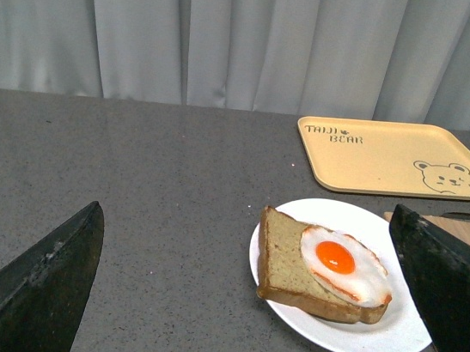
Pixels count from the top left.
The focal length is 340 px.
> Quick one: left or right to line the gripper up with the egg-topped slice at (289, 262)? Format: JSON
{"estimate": "right"}
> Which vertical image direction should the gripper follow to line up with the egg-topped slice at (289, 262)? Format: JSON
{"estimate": "down"}
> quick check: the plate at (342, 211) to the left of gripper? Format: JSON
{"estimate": false}
